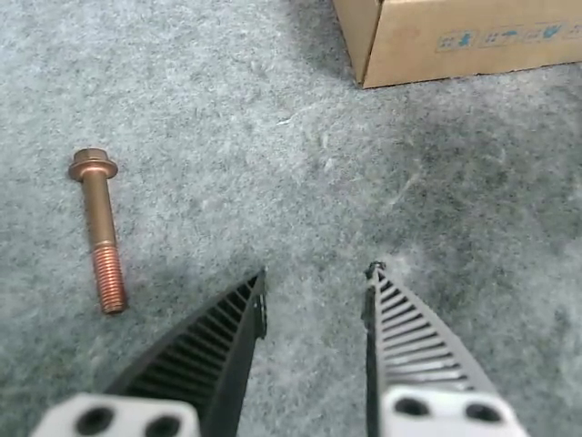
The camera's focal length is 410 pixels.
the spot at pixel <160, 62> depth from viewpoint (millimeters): 226
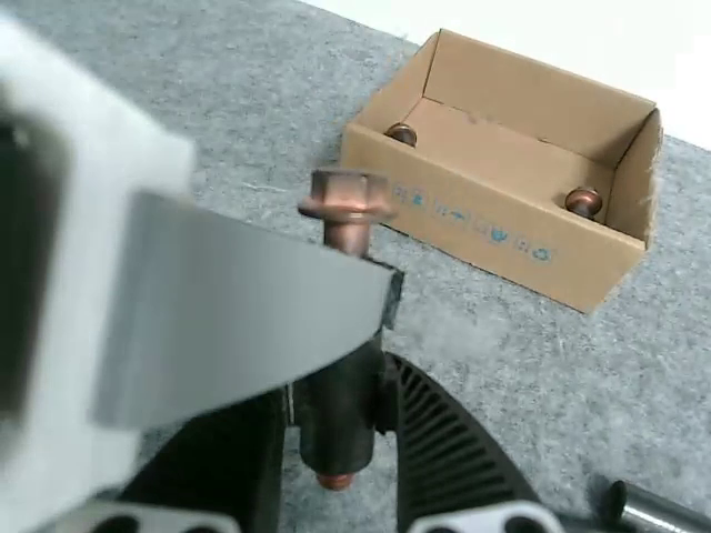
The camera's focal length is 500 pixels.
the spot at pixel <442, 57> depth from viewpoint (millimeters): 353
